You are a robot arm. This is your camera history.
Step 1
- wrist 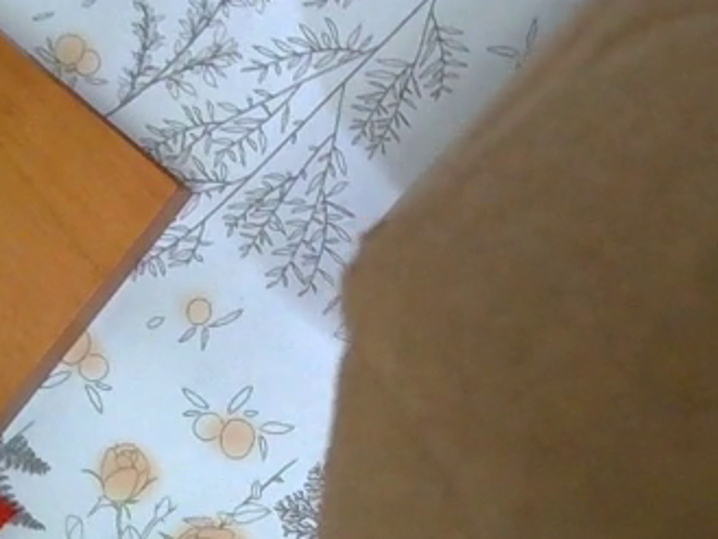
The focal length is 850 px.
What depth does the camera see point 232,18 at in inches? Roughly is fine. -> 11
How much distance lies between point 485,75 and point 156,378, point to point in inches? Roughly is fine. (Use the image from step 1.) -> 6
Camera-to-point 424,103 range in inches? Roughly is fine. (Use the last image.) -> 11
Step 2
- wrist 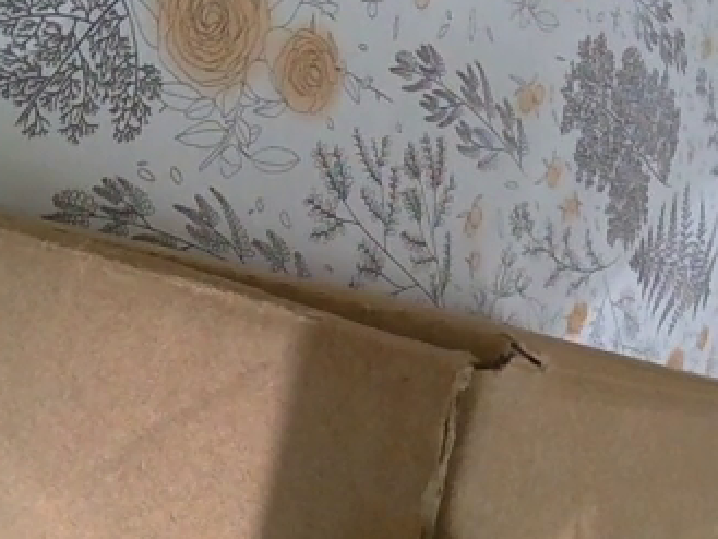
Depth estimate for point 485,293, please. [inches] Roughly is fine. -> 15
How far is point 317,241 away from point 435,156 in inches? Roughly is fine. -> 3
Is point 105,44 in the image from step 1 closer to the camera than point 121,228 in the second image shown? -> no
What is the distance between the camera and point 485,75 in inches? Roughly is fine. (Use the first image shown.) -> 10
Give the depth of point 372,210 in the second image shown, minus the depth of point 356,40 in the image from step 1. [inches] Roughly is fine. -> 2
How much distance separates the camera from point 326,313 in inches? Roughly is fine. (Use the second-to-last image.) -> 11
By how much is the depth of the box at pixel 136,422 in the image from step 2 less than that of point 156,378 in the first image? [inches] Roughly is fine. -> 6
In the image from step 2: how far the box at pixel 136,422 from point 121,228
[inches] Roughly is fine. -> 5
